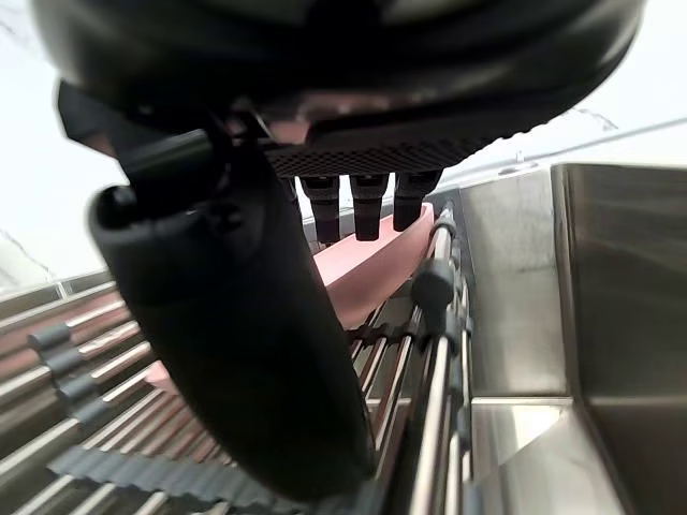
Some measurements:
Comparing the point at (297,227) and the point at (239,495), the more distant object is the point at (239,495).
Looking through the camera, the point at (471,79) is about 47 mm away.
The actual distance between the point at (297,227) and the point at (658,489) is close to 234 mm.
Relative to the camera, the point at (658,489) sits at a depth of 162 mm.
Relative to the camera, the point at (254,416) sits at a depth of 62 mm.
From where the picture was taken, the point at (304,442) is about 67 mm away.
In camera coordinates, the point at (303,121) has a depth of 52 mm.
